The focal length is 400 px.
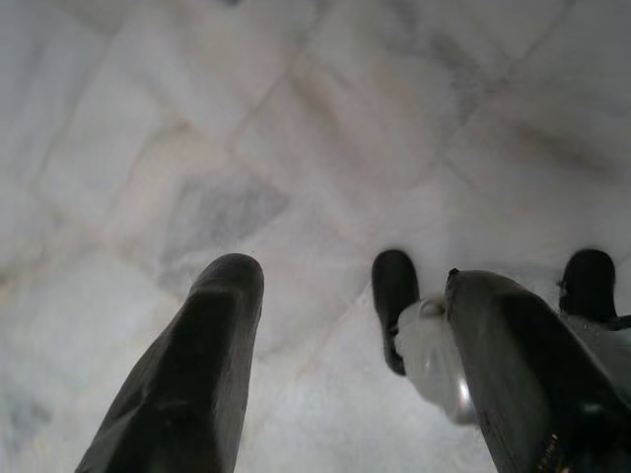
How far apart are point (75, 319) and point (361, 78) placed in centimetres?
63.6

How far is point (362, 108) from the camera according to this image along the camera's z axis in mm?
650

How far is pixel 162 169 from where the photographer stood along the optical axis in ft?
2.25

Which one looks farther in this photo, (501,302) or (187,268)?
(187,268)

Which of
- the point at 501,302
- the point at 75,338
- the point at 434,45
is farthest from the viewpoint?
the point at 75,338

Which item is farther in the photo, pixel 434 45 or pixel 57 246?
pixel 57 246

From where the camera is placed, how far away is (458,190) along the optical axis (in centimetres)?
63.5

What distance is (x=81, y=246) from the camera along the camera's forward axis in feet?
2.31

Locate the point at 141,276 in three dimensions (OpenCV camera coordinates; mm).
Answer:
(-298, 71, 693)

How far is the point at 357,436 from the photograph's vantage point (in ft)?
2.15

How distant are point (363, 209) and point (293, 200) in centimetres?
11.4

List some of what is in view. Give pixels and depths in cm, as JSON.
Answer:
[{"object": "tiled floor", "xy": [295, 118], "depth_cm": 66.2}]

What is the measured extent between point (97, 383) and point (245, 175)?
445 mm

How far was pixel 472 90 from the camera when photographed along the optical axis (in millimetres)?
633

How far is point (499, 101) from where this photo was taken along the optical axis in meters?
0.63

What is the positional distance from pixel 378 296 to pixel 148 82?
0.53 meters

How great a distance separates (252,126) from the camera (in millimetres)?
669

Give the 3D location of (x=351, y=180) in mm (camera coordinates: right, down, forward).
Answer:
(56, -87, 652)
